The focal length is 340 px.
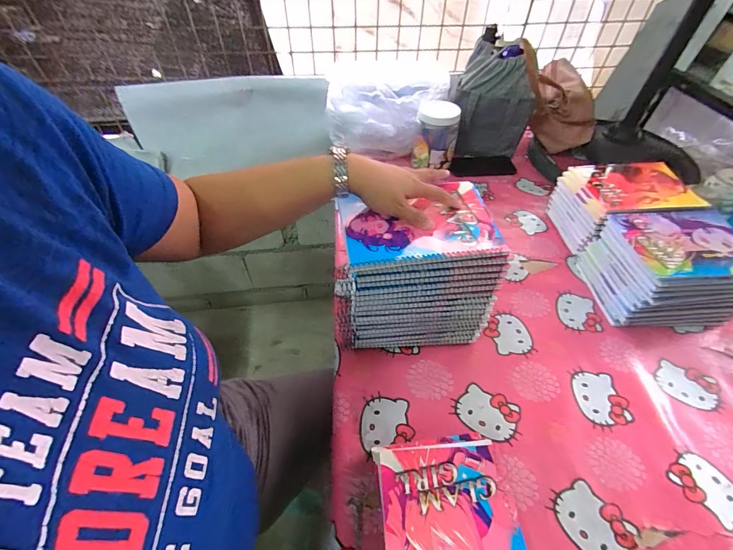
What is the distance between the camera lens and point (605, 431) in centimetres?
46.8

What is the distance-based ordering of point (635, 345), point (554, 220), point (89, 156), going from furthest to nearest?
1. point (554, 220)
2. point (635, 345)
3. point (89, 156)

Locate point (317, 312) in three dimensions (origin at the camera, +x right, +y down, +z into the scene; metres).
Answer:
(-0.205, 0.156, 1.412)

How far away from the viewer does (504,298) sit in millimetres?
620

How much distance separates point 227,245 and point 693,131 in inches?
57.90

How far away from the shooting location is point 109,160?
26.4 centimetres

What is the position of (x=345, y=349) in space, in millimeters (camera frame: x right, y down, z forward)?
(-33, 116, 535)

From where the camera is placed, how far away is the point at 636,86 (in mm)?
1005

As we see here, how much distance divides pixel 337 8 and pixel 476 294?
30.66 inches

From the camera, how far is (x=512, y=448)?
1.490ft

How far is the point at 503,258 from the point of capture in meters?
0.430

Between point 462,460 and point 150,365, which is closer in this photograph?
point 150,365

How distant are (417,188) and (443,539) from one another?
15.81 inches

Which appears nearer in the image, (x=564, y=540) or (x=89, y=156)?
(x=89, y=156)

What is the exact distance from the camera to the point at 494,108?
83.0 cm

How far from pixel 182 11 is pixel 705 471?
1.292 m

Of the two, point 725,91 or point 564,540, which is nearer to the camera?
point 564,540

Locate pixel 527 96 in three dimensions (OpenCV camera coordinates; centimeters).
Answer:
(38.2, -42.3, 80.8)

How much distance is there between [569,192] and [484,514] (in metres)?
0.599

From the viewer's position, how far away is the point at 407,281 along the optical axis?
43.6 centimetres

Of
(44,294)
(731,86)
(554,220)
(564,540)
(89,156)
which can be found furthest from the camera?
(731,86)

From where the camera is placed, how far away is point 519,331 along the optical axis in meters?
0.572

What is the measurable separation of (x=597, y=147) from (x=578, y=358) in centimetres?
63.0
